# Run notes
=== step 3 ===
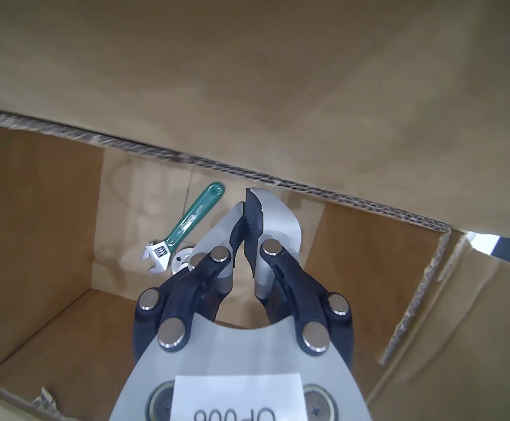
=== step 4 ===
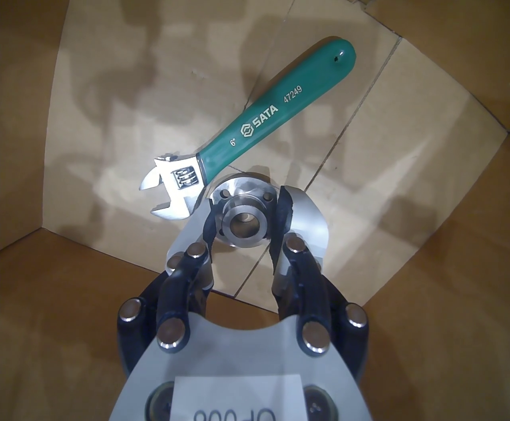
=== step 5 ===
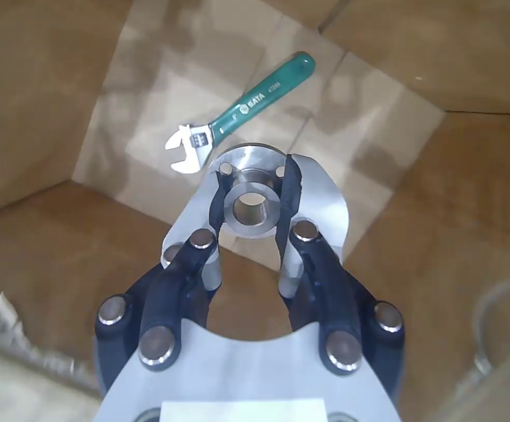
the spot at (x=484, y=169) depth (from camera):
169 millimeters
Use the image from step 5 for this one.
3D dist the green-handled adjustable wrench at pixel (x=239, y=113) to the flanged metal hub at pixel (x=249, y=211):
120 millimeters
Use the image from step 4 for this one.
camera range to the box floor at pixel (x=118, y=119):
113 millimeters
